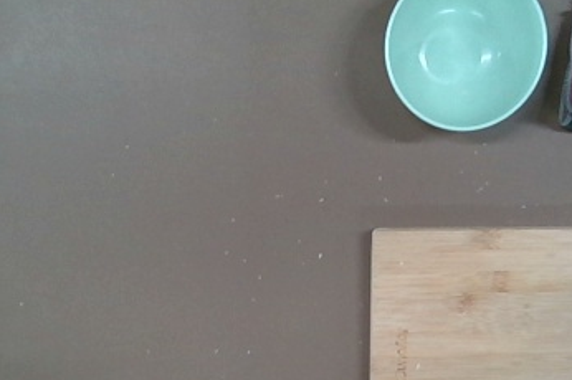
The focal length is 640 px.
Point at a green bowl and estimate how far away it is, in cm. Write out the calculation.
Position in the image: (468, 27)
Endpoints: (386, 45), (546, 45)
Span in pixels = 546 − 386 = 160 px
True span ≈ 11.8 cm
Depth = focal length × true span ÷ span in pixels = 640 × 11.8 ÷ 160 = 47.2 cm
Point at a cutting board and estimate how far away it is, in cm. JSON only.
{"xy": [508, 341], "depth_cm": 56.3}
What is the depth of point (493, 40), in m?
0.499
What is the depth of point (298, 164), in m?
0.541
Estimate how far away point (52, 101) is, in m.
0.529
